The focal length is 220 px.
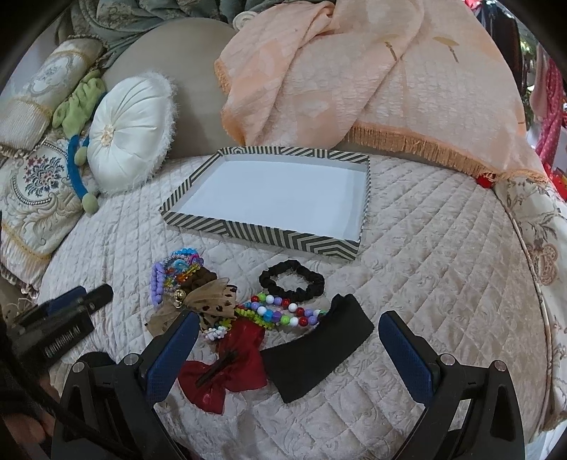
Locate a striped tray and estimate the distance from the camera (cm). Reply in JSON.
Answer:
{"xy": [255, 235], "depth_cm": 28.7}

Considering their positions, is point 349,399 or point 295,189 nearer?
point 349,399

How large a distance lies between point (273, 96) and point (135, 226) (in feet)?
1.328

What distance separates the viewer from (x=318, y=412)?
0.516ft

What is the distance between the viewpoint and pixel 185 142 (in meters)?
0.561

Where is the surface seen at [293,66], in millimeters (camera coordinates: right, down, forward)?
(17, -406, 352)

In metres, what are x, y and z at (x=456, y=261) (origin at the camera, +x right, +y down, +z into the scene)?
(0.242, 0.014, 0.238)

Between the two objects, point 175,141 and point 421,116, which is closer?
point 421,116

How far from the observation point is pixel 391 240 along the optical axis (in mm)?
278

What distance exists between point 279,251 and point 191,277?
0.389 feet

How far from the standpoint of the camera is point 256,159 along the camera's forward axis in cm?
44.5

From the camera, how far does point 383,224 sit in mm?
298

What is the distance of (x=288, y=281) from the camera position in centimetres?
25.6

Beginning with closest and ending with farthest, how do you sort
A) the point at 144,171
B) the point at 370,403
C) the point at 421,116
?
1. the point at 370,403
2. the point at 421,116
3. the point at 144,171

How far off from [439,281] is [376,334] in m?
0.115

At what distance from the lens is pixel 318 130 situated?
41.8cm

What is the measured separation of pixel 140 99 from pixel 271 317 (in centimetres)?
61.3

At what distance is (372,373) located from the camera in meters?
0.173

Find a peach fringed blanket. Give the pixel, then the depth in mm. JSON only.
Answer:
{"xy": [371, 77], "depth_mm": 302}
